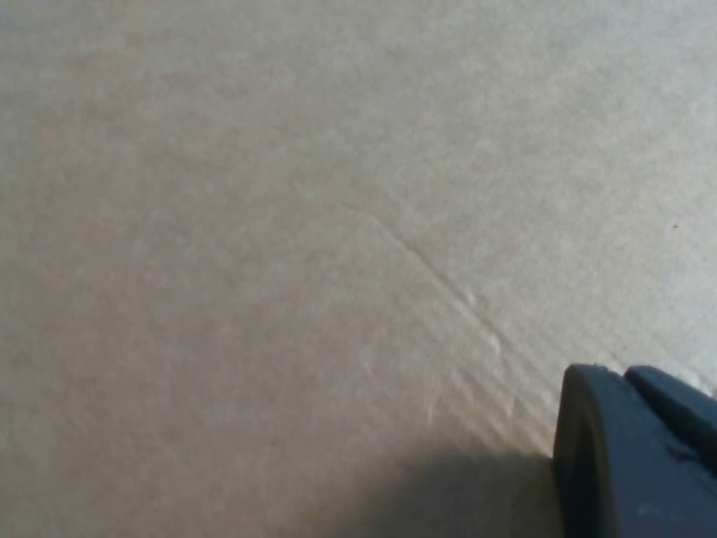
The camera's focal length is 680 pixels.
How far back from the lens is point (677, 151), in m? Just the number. 0.169
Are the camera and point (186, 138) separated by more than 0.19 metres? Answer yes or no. No.
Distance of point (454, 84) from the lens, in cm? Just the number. 16.7
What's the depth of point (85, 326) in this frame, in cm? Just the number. 11.9
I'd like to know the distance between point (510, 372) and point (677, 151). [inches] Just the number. 3.2
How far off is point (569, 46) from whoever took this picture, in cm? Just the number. 18.3
